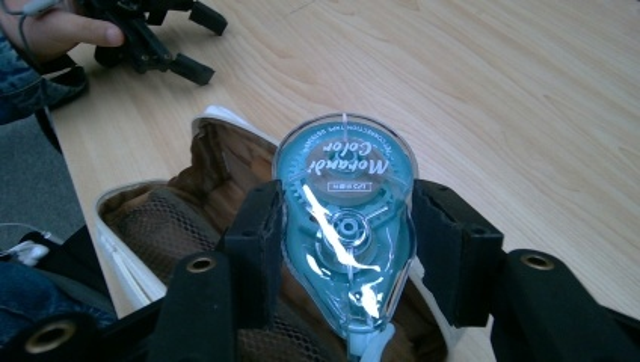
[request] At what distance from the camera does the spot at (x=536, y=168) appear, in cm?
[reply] 27.8 cm
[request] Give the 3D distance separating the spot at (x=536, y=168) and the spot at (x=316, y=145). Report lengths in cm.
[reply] 25.8 cm
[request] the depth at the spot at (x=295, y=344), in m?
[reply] 0.179 m
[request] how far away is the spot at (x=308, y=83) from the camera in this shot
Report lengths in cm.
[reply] 34.8 cm
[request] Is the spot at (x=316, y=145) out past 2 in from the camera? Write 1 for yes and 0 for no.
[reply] 1
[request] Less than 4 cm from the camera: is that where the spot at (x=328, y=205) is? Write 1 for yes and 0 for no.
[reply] 0
